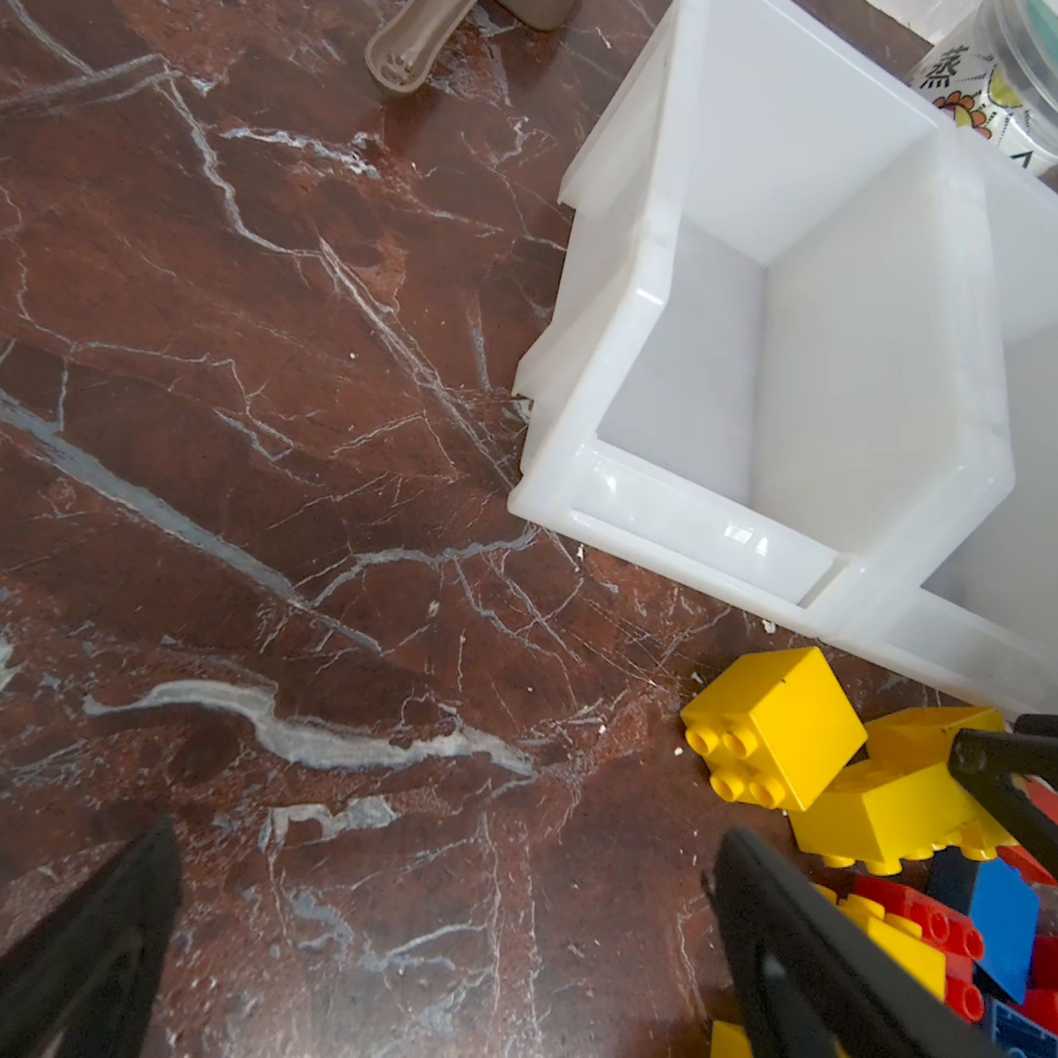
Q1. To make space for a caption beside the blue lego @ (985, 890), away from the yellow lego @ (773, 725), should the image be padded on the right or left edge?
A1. right

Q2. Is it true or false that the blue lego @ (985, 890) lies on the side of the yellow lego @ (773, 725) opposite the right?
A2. false

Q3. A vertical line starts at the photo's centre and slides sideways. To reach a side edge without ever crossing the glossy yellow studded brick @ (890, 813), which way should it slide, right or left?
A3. left

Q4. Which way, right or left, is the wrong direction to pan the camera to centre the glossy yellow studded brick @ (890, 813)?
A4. left

